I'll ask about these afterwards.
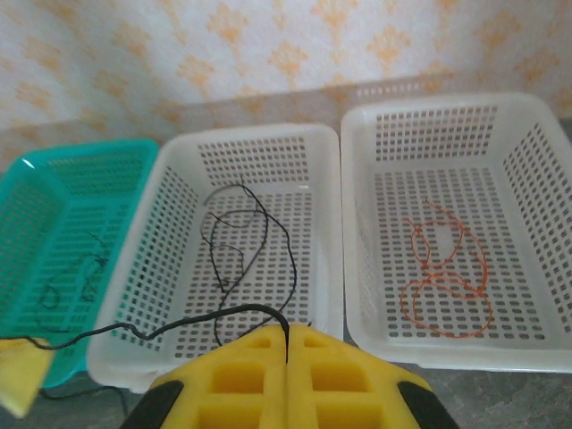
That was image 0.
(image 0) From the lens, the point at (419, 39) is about 47.8 cm away.
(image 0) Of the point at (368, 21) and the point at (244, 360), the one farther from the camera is the point at (368, 21).
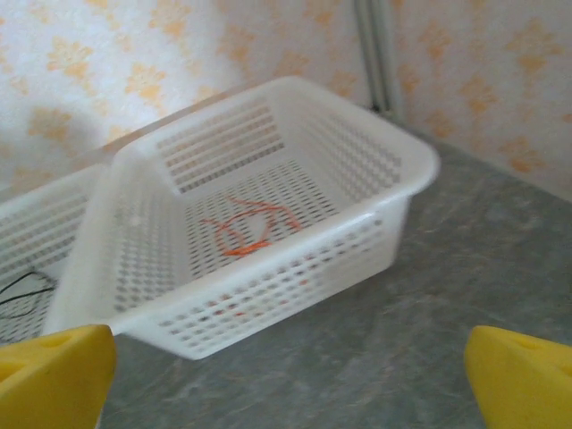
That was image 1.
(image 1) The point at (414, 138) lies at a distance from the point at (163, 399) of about 27.5 cm.
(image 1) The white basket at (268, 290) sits 24.3 cm from the camera.
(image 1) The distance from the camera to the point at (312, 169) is 45.6 cm.
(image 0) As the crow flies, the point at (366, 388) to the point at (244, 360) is 2.5 cm.
